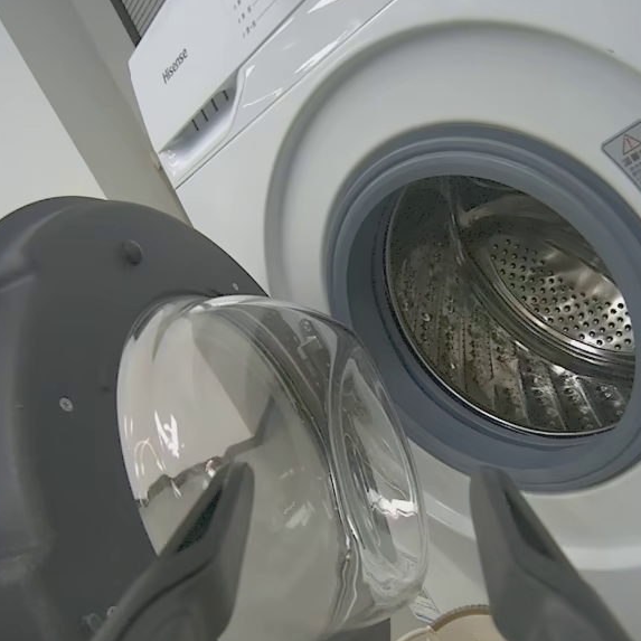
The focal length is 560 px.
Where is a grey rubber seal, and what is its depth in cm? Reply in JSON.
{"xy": [552, 462], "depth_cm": 48.7}
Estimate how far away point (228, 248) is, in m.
0.597
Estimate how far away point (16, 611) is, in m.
0.211
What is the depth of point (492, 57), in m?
0.319
